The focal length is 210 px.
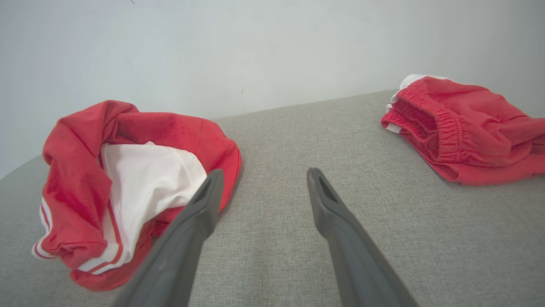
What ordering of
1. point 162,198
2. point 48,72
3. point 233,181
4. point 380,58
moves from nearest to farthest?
point 162,198 < point 233,181 < point 380,58 < point 48,72

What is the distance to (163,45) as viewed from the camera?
49.3cm

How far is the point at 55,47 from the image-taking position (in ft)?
1.63

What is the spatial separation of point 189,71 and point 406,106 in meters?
0.50

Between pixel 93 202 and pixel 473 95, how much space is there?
421mm

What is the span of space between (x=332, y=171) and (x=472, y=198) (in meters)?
0.13

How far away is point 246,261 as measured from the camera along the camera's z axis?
0.17m

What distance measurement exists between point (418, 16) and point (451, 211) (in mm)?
479

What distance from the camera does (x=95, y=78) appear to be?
54.2cm

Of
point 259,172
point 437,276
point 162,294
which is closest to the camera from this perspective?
point 162,294

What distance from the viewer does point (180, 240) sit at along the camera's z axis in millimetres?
68

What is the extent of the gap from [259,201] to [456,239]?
17.1 cm

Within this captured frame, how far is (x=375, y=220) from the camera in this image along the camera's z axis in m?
0.18

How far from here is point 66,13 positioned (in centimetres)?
45.3

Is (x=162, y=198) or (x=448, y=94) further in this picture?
(x=448, y=94)

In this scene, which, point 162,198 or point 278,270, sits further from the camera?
point 162,198

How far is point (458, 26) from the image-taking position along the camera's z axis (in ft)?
1.44

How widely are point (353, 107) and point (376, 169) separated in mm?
163

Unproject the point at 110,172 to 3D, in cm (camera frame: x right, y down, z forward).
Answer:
(-15.2, 0.3, 19.0)

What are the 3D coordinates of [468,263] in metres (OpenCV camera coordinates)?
(0.144, 0.069, 0.145)

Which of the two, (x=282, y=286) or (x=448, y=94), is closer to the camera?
(x=282, y=286)

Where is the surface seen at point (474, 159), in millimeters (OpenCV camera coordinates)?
(184, -9, 183)

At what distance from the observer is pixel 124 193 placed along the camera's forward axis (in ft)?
0.60
